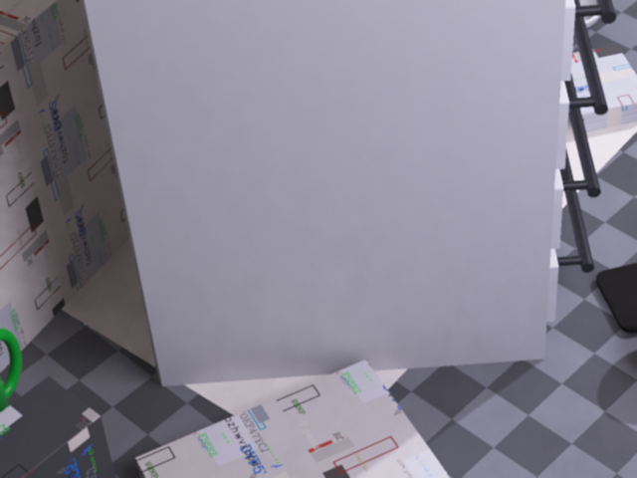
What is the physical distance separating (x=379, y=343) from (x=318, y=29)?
324 millimetres

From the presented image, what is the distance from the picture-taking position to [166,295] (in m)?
1.243

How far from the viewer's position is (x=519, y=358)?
51.73 inches

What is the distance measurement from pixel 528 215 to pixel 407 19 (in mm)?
211

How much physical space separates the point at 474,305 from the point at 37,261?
14.52 inches

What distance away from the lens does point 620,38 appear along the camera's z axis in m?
1.612

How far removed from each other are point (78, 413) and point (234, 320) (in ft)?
0.509

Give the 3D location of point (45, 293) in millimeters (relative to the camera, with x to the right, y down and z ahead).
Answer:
(-235, 47, 1358)

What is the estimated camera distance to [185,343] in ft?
4.209

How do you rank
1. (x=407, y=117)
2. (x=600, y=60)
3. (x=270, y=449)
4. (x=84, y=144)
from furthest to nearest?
1. (x=600, y=60)
2. (x=84, y=144)
3. (x=270, y=449)
4. (x=407, y=117)

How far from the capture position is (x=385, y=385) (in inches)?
51.38

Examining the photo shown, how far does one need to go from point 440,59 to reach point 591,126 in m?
0.455

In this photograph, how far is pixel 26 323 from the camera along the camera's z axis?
1.348 m

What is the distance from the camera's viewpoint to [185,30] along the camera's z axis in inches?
41.84

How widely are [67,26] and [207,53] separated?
22.1cm

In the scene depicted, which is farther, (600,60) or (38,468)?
(600,60)

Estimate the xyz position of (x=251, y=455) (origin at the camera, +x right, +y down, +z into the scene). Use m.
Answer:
(-0.052, 0.169, 1.236)

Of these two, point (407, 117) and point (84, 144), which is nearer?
point (407, 117)

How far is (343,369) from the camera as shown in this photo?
50.88 inches

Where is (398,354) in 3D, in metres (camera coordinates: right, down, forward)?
(0.066, 0.095, 1.303)

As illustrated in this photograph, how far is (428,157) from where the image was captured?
115.2cm

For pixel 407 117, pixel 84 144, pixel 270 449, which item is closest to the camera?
pixel 407 117
